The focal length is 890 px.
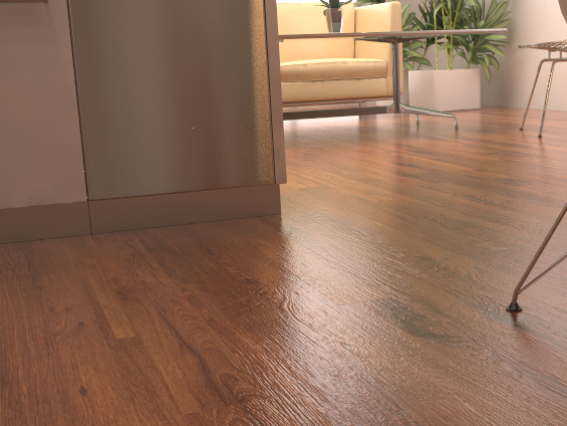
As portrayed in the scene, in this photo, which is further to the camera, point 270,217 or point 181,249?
point 270,217

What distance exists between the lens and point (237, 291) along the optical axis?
1.76 meters

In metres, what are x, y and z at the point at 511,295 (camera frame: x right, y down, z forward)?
(0.42, 0.15, 1.61)

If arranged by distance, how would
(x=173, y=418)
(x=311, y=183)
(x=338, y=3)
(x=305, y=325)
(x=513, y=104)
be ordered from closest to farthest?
(x=173, y=418), (x=305, y=325), (x=311, y=183), (x=338, y=3), (x=513, y=104)

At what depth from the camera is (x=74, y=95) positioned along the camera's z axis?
2.39 metres

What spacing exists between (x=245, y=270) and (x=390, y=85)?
441 cm

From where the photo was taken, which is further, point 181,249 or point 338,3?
point 338,3

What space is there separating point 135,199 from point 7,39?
0.52 metres

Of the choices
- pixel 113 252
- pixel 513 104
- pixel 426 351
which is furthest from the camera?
pixel 513 104

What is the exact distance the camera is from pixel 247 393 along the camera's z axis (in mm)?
1223

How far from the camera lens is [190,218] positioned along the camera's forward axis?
2.54m

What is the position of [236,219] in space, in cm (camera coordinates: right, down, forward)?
(-13, 2, 257)

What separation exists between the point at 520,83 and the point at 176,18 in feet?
15.6

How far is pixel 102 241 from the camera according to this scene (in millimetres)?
2353

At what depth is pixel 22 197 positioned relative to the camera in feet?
7.82

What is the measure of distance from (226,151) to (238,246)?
417 millimetres

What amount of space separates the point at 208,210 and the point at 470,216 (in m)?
0.74

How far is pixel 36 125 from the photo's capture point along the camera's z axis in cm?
237

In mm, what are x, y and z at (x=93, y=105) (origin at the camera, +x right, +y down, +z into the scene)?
(-496, -281, 2400)

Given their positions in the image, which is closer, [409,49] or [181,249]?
[181,249]

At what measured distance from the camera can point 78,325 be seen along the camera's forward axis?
5.27ft

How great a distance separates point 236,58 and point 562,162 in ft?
5.15

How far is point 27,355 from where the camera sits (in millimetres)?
1457
